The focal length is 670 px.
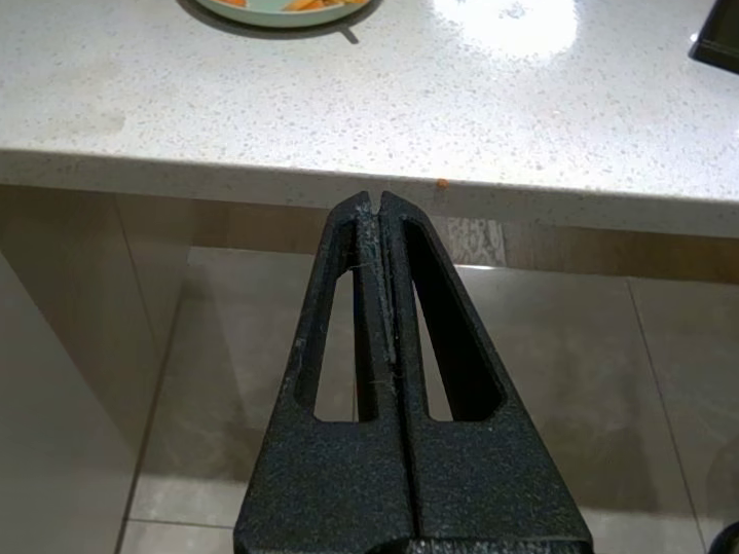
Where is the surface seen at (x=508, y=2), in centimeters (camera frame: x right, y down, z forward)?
(12.9, -25.6, 62.6)

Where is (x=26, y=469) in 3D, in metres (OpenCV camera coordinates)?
(-0.342, 0.192, 0.650)

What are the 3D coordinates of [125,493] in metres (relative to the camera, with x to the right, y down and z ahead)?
(-0.381, 0.340, 1.037)

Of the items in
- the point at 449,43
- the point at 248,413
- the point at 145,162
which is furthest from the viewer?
the point at 248,413

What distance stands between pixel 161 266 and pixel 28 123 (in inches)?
27.67

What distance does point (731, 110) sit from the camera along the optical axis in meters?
0.545

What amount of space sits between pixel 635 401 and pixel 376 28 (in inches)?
41.30

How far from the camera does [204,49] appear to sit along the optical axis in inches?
21.17

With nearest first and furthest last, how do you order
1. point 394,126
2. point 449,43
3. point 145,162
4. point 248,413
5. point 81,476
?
point 145,162
point 394,126
point 449,43
point 81,476
point 248,413

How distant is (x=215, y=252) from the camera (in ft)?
4.871

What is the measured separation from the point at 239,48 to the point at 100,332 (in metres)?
0.462

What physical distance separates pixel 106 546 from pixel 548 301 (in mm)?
1000

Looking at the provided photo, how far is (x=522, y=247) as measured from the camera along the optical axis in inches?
62.90

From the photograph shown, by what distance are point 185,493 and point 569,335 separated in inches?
32.91

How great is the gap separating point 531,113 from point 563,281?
1074mm

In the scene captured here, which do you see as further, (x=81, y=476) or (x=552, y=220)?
(x=81, y=476)

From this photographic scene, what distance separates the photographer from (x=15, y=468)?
2.059 feet

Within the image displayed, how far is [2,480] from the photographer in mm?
600

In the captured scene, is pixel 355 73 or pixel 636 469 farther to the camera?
pixel 636 469

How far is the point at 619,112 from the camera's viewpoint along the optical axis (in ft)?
1.741

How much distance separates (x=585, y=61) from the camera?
1.879 feet

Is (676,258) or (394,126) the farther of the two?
(676,258)

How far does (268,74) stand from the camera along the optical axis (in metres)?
0.523
